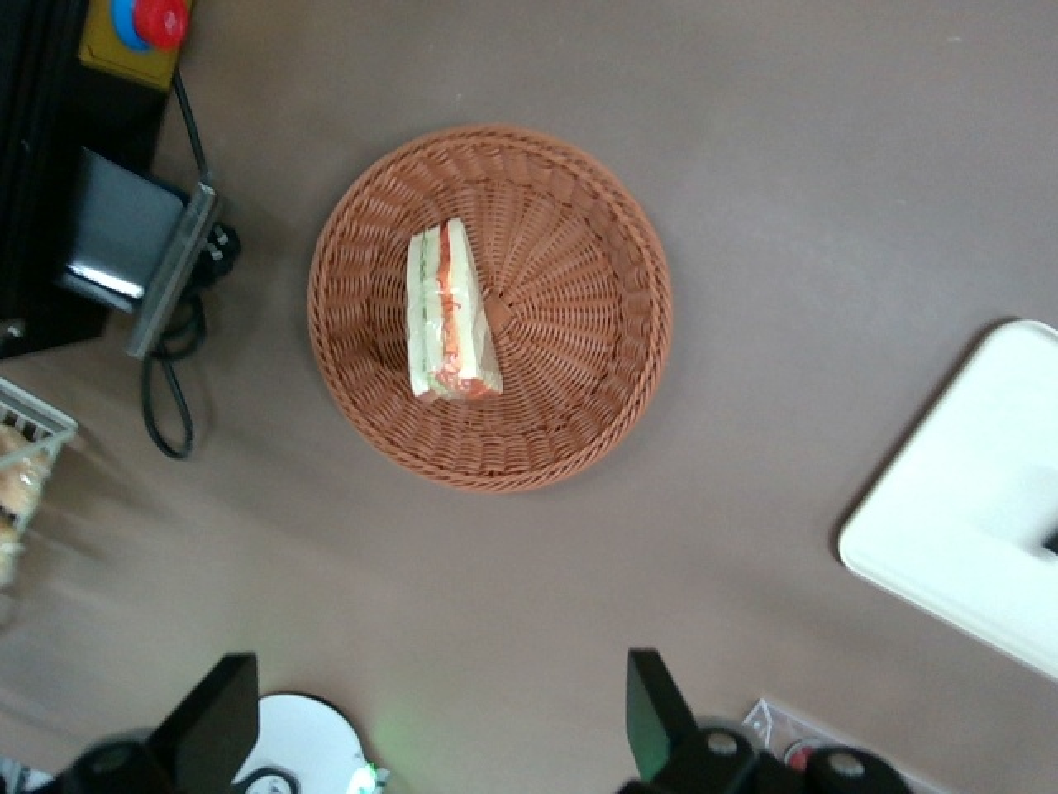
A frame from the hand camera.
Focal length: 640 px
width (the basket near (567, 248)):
29.3 cm
